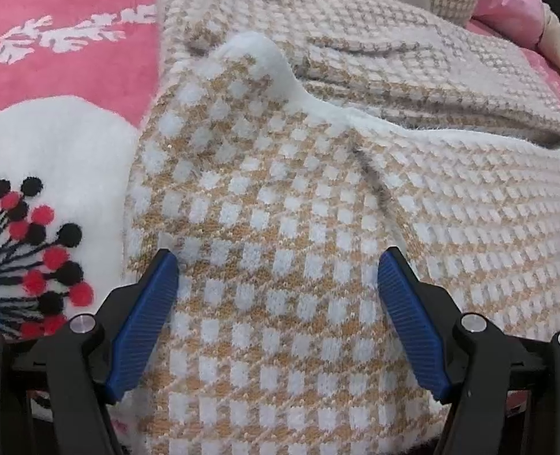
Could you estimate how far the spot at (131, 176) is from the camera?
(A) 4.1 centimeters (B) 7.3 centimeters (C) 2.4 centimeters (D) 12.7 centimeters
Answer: D
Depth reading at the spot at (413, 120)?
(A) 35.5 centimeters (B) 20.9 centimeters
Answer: B
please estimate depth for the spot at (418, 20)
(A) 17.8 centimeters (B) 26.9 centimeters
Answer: B
